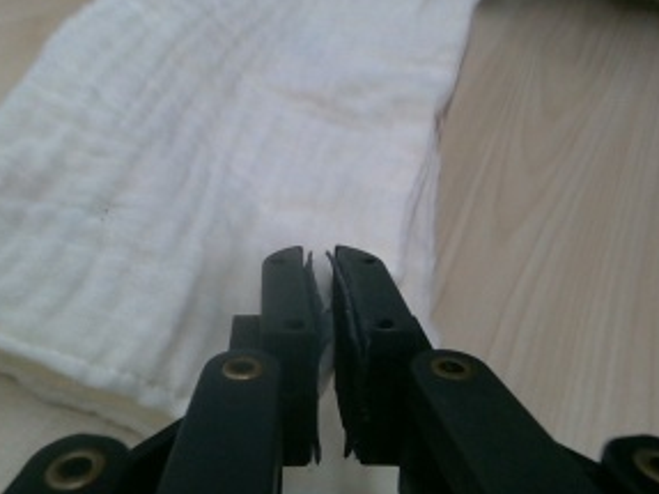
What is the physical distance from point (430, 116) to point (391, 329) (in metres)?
0.12

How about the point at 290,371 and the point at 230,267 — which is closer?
the point at 290,371

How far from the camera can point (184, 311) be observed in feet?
0.31

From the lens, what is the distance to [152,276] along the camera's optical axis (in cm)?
9.6

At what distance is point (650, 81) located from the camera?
27.7 centimetres

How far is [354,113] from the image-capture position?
17.2 centimetres

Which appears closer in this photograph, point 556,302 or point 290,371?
point 290,371

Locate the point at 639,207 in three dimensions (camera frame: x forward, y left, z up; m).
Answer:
(0.212, -0.122, 0.015)

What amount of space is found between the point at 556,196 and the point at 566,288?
0.143 feet

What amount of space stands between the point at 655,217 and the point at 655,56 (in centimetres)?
13.5

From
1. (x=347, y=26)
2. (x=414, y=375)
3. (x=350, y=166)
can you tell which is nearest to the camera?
(x=414, y=375)

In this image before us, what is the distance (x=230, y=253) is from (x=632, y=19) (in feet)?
1.04

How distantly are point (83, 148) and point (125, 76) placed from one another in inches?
1.55

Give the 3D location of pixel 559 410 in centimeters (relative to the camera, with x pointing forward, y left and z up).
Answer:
(14.7, -6.4, -4.6)

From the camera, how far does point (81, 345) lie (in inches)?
3.39

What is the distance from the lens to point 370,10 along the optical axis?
0.739 feet

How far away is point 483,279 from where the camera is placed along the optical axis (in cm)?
16.7

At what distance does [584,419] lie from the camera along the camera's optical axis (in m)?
0.15

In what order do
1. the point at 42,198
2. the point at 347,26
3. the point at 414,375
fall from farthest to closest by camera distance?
the point at 347,26, the point at 42,198, the point at 414,375

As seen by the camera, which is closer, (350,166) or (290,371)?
(290,371)

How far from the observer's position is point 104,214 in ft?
0.35

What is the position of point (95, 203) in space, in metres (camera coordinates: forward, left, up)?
(0.108, 0.053, 0.010)

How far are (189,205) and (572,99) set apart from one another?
0.20 metres
